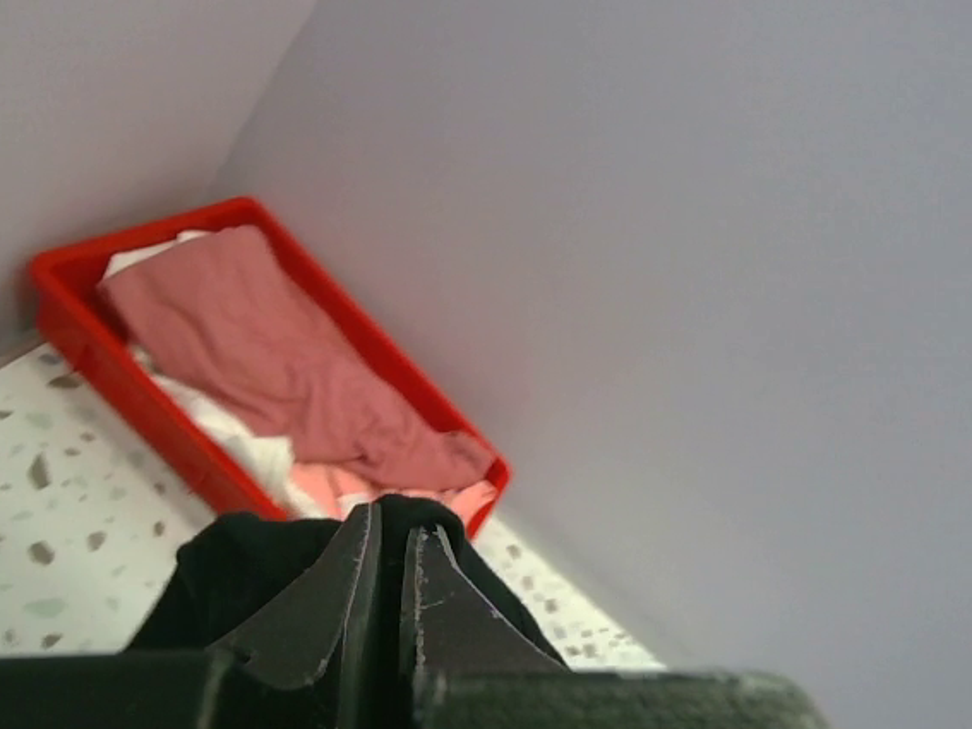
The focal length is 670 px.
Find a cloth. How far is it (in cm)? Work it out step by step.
Location: (211, 307)
Edge pixels: (159, 253), (406, 488)
Apparent size = sqrt((406 - 159)**2 + (488 - 253)**2) = 341 px
Real size ~ 32.3 cm
Depth = focal length * real size / apparent size = 670 * 32.3 / 341 = 63.5 cm
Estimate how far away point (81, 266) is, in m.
0.56
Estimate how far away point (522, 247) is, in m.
0.67
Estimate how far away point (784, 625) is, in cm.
82.1
